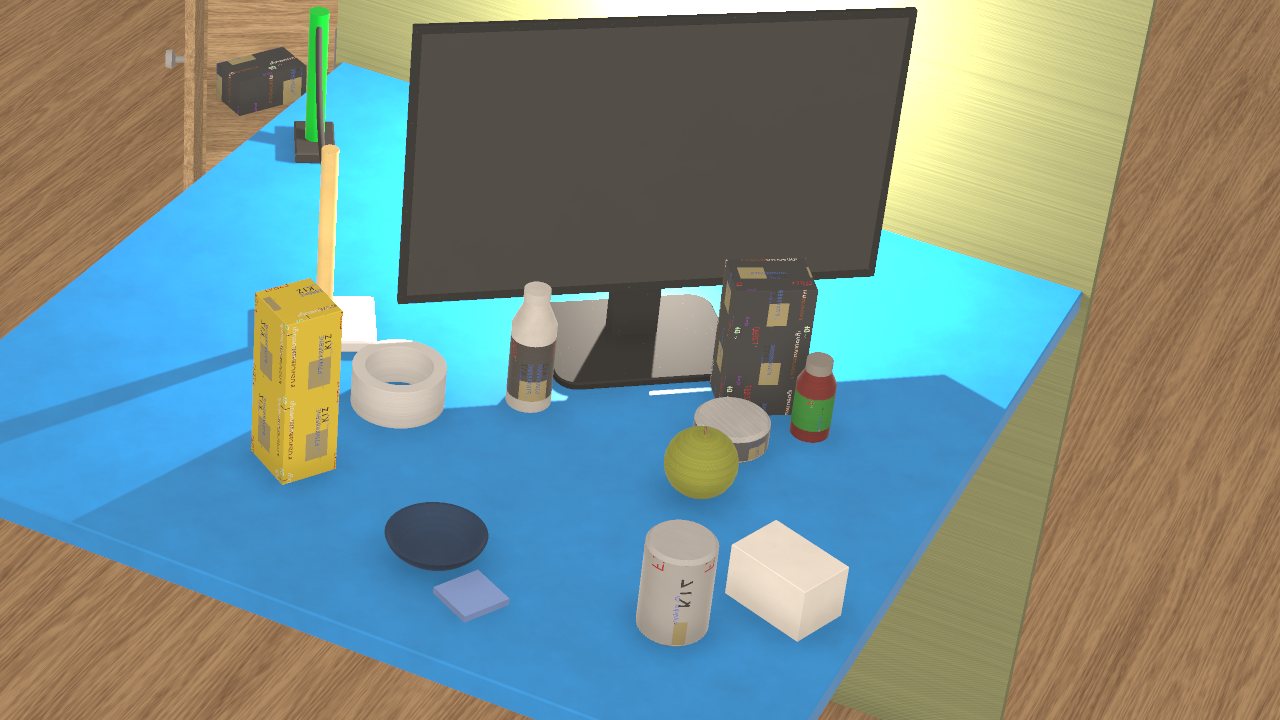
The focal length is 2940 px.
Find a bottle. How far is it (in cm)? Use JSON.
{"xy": [532, 351], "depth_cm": 322.5}
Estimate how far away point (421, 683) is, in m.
4.03
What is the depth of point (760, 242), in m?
3.36
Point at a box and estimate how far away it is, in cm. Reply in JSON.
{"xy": [786, 580], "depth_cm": 295.9}
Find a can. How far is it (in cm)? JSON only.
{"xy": [677, 582], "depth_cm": 290.6}
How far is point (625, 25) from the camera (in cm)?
315.7
